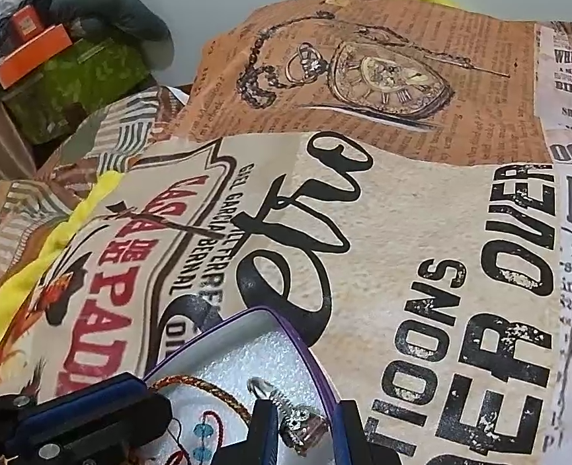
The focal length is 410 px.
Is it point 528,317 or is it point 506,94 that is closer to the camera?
point 528,317

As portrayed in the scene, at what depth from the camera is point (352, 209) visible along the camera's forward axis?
0.244 meters

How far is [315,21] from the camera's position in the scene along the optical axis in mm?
447

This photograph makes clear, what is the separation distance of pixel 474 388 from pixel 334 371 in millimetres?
60

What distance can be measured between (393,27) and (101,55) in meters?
1.233

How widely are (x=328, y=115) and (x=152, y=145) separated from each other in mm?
178

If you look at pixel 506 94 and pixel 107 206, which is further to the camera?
pixel 506 94

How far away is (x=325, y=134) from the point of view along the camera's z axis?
0.316 meters

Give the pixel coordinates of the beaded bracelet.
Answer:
(196, 452)

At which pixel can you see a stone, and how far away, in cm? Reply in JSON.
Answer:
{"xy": [295, 416], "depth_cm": 13.3}

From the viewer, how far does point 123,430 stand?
111 mm

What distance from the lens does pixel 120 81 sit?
141.9cm

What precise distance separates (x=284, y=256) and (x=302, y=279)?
0.067ft

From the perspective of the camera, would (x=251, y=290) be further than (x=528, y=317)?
Yes

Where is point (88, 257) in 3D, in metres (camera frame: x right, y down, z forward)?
(-0.134, 0.012, 0.256)

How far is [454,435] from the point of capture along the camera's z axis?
136 mm

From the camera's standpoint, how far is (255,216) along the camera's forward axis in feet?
0.874

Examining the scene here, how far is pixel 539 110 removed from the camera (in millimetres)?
368

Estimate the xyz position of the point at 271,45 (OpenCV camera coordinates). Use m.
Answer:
(-0.017, -0.214, 0.432)
